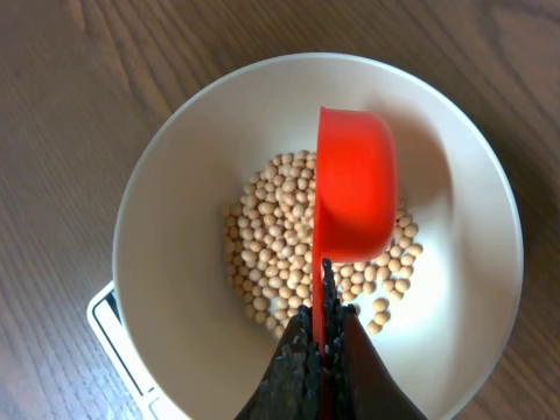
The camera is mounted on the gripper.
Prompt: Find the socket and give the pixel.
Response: I can't answer that: there isn't a socket in the photo.

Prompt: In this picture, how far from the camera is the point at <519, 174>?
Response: about 24 centimetres

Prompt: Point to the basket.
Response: I don't see any basket in this image.

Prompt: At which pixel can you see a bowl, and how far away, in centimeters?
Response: <176, 175>, 19 centimetres

